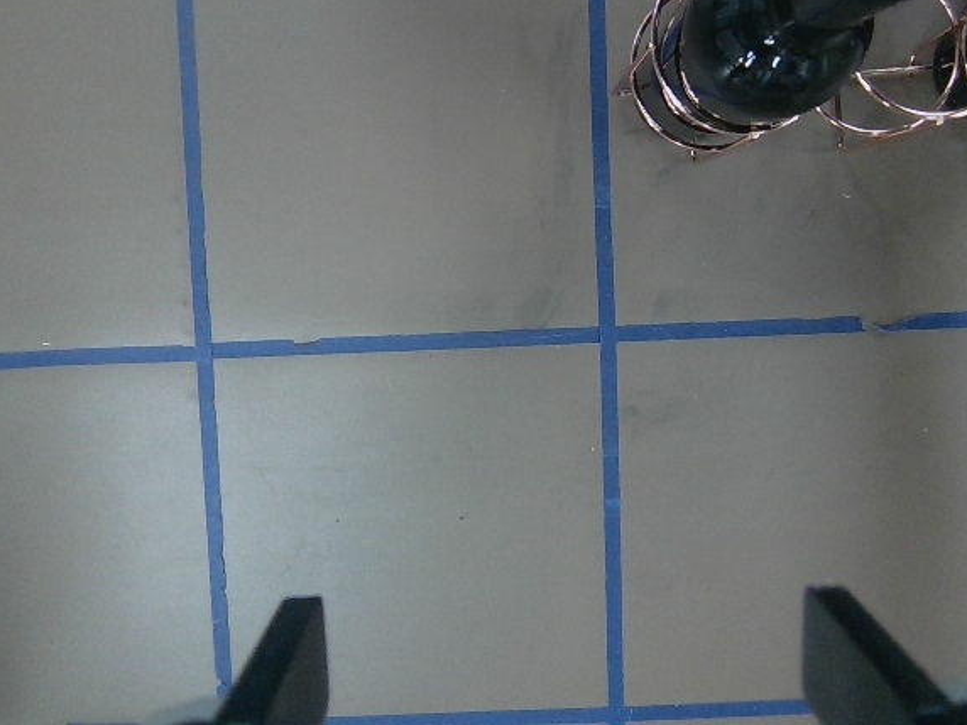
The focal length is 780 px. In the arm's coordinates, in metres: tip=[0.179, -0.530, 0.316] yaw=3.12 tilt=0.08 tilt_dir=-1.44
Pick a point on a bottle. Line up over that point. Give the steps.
Bottle: at (773, 32)
Going straight down, the gripper lands at: (529, 409)
Offset right in the picture ≈ 0.087 m
Offset up in the picture ≈ 0.159 m
Picture right, in the arm's axes = (cos(yaw), sin(yaw)) = (cos(3.12), sin(3.12)) = (-1.000, 0.022)
Picture up, in the arm's axes = (-sin(yaw), cos(yaw)) = (-0.022, -1.000)
Move = offset right × picture right + offset up × picture up = 0.087 × (-1.000, 0.022) + 0.159 × (-0.022, -1.000) = (-0.090, -0.157) m
Target = tip + move = (0.179, -0.530) + (-0.090, -0.157) = (0.089, -0.687) m
Length of the move = √((-0.090)² + (-0.157)²) = 0.181 m
Lined up before the move (within 0.02 m)? 0.181 ≥ 0.02, so no
